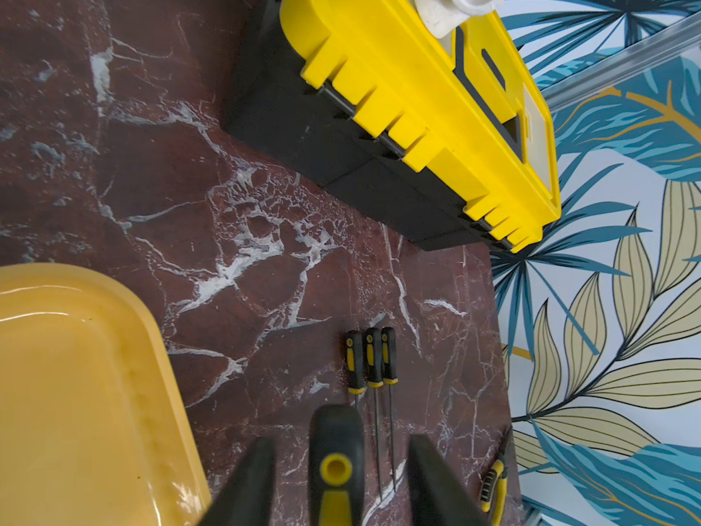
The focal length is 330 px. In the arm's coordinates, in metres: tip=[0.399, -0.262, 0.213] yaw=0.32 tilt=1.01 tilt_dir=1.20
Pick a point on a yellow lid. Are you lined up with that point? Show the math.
Yellow lid: at (25, 380)
Going straight down, the gripper lands at: (340, 449)
Offset right in the picture ≈ -0.063 m
Offset up in the picture ≈ 0.013 m
Picture right, in the arm's axes = (cos(yaw), sin(yaw)) = (cos(0.32), sin(0.32)) = (0.949, 0.315)
Picture up, in the arm's axes = (-sin(yaw), cos(yaw)) = (-0.315, 0.949)
Move = offset right × picture right + offset up × picture up = -0.063 × (0.949, 0.315) + 0.013 × (-0.315, 0.949) = (-0.064, -0.008) m
Goal = tip + move = (0.399, -0.262) + (-0.064, -0.008) = (0.335, -0.270) m
Distance to move = √((-0.064)² + (-0.008)²) = 0.064 m
Lined up (within 0.02 m)? 0.064 ≥ 0.02, so no
